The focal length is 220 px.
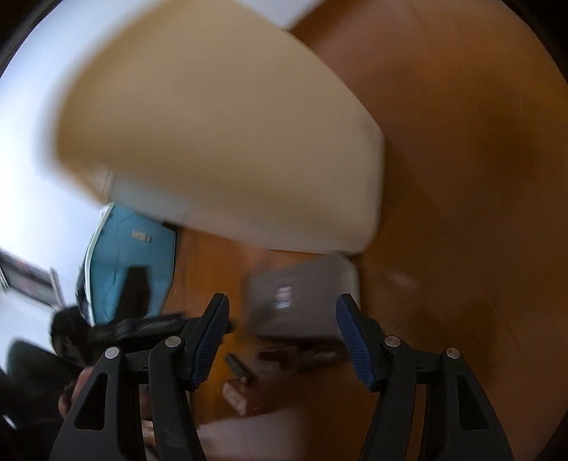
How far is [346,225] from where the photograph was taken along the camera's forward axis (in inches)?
6.84

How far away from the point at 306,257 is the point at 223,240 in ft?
0.895

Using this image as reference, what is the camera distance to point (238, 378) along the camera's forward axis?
0.922 ft

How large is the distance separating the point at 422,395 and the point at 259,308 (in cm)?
19.7

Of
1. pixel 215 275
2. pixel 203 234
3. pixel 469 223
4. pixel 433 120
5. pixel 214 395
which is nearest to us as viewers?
pixel 469 223

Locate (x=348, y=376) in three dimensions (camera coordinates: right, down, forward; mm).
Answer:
(61, 126, 171)

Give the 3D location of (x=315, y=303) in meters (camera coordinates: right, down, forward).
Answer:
(0.029, 0.055, 0.192)

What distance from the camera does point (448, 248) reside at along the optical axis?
0.138 meters

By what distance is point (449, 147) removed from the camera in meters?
0.147

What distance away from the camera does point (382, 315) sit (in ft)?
0.554

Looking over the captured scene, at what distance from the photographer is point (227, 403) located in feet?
0.986

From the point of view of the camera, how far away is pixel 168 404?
0.135 feet

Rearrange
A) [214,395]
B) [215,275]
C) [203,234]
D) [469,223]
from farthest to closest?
1. [203,234]
2. [215,275]
3. [214,395]
4. [469,223]

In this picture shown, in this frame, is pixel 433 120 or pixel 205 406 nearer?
pixel 433 120

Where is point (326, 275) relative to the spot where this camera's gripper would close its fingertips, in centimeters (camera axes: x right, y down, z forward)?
(3.9, -0.7, 6.4)

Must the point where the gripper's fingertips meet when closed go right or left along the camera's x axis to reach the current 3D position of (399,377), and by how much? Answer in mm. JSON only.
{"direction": "right", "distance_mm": 36}

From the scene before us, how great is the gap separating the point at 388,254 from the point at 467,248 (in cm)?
7.5

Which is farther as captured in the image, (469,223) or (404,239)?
(404,239)

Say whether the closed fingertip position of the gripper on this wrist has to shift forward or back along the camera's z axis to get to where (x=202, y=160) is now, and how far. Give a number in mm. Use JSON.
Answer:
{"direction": "back", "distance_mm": 28}

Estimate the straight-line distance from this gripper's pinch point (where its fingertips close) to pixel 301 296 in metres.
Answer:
0.081

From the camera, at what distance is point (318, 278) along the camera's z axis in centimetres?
19.9

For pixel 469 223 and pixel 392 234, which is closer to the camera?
pixel 469 223

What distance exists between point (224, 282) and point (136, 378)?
0.367m

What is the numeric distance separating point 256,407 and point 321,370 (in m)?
0.122

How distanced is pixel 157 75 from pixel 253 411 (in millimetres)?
353

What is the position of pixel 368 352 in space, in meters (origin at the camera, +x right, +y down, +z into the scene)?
(0.032, 0.040, 0.069)

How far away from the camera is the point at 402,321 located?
0.501 feet
